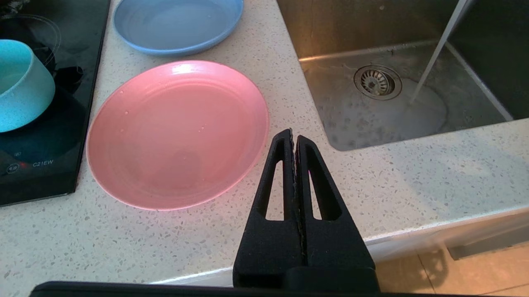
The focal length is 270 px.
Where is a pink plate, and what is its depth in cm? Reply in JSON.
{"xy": [179, 131], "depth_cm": 32.0}
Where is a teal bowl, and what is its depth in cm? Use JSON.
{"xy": [26, 79], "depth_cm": 29.1}
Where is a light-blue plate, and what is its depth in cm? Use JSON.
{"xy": [166, 27], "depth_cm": 42.8}
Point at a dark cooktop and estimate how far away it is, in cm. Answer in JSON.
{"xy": [59, 26], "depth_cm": 43.0}
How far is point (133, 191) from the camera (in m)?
0.272
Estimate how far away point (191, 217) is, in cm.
27.3
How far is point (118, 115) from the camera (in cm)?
31.8
